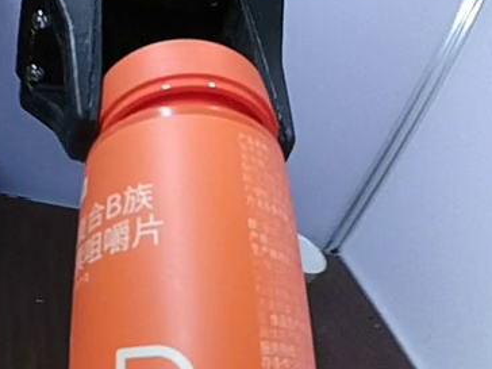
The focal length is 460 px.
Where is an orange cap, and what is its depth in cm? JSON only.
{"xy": [175, 68], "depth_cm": 10.6}
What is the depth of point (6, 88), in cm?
60.7
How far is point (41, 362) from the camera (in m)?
0.441
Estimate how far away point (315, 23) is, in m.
0.674
